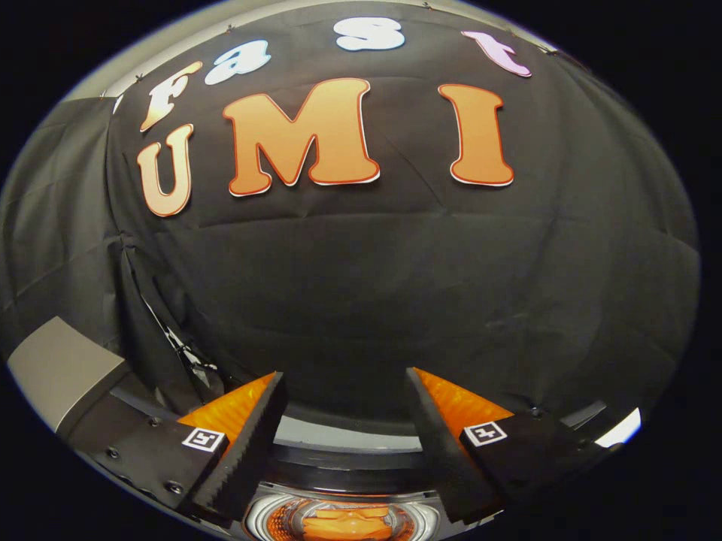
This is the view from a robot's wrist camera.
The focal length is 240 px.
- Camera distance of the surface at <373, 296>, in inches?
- 24.1 inches, roughly.
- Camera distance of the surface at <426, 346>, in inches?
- 25.7 inches, roughly.
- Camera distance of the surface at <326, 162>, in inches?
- 19.6 inches, roughly.
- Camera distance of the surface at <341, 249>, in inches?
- 22.7 inches, roughly.
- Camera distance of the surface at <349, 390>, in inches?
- 30.2 inches, roughly.
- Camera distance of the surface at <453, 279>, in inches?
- 22.6 inches, roughly.
